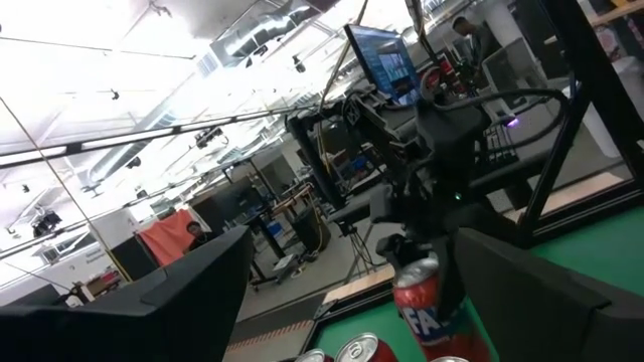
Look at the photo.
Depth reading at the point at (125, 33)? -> 10.1 ft
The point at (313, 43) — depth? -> 16.1 ft
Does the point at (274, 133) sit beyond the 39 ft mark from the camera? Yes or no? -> no
